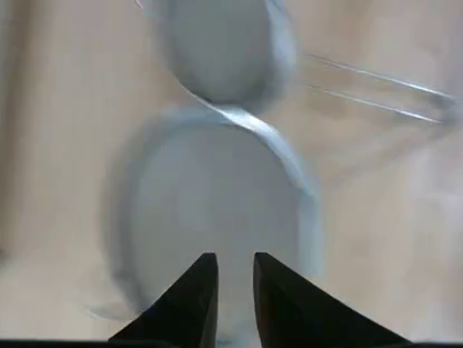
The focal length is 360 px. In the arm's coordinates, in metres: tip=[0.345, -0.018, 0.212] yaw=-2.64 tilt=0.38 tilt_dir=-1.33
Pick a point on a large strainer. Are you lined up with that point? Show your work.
Large strainer: at (213, 217)
Where the gripper would land: (189, 230)
Offset right in the image: about 0.021 m
Offset up in the image: about 0.010 m
Image right, in the arm's axes = (cos(yaw), sin(yaw)) = (cos(-2.64), sin(-2.64)) = (-0.877, -0.481)
Image up, in the arm's axes = (-sin(yaw), cos(yaw)) = (0.481, -0.877)
Move = offset right * image right + offset up * image up = 0.021 * (-0.877, -0.481) + 0.010 * (0.481, -0.877) = (-0.014, -0.019) m
New position = tip + move = (0.345, -0.018) + (-0.014, -0.019) = (0.331, -0.037) m
Distance to move = sqrt((-0.014)^2 + (-0.019)^2) = 0.024 m
Lined up (within 0.02 m)? 0.024 >= 0.02, so no
